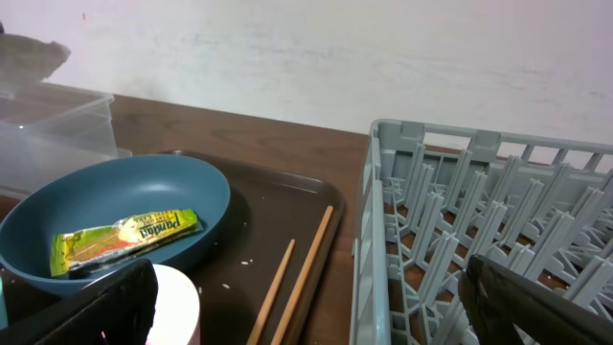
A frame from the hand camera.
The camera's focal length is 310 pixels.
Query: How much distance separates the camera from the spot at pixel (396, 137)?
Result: 0.416 m
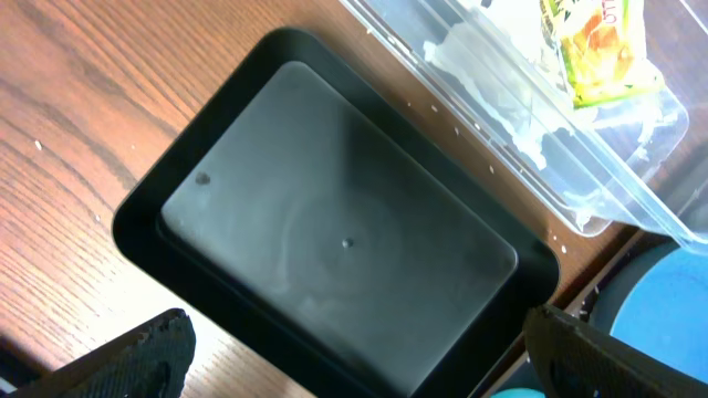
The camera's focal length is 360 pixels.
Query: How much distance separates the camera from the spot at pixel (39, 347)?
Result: 0.261 m
